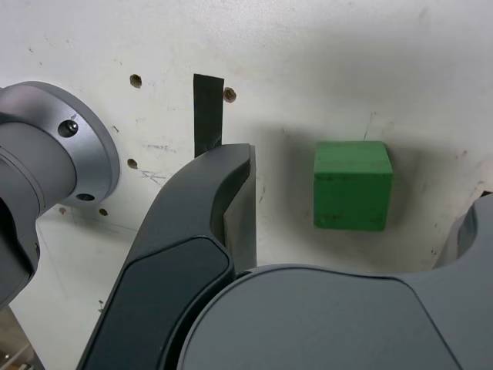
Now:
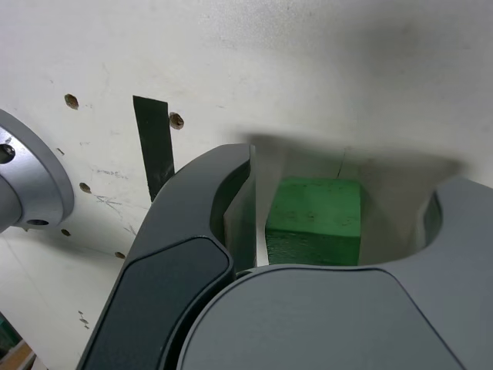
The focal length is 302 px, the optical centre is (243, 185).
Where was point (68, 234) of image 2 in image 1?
[106, 214]
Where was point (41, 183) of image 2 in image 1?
[97, 157]
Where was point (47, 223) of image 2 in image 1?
[93, 198]
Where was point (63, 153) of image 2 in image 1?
[118, 130]
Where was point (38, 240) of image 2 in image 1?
[73, 222]
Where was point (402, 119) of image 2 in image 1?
[418, 87]
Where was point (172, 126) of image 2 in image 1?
[225, 100]
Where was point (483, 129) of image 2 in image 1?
[480, 93]
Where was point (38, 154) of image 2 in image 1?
[96, 131]
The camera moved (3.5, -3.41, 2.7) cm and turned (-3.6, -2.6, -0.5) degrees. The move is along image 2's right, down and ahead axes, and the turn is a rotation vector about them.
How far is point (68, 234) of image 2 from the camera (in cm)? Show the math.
Same point in image 1: (106, 214)
Lens distortion: small
Corrected for the turn = (106, 214) rotated by (3.6, 2.6, 0.5) degrees = (123, 193)
Disparity in x = 123 - 68 = 55 px
Pixels from centre = 123 - 243 = -120 px
Depth = (focal length × move right - pixels from centre × move ahead) / disparity = (302 × 3.5 - (-120) × 2.7) / 55 = (1057 - (-324)) / 55 = 1381 / 55 = 25.1 cm
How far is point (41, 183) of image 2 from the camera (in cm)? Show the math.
Same point in image 1: (97, 157)
Lens distortion: small
Corrected for the turn = (97, 157) rotated by (3.6, 2.6, 0.5) degrees = (113, 137)
Disparity in x = 113 - 41 = 72 px
Pixels from centre = 113 - 243 = -130 px
Depth = (focal length × move right - pixels from centre × move ahead) / disparity = (302 × 3.5 - (-130) × 2.7) / 72 = (1057 - (-351)) / 72 = 1408 / 72 = 19.6 cm
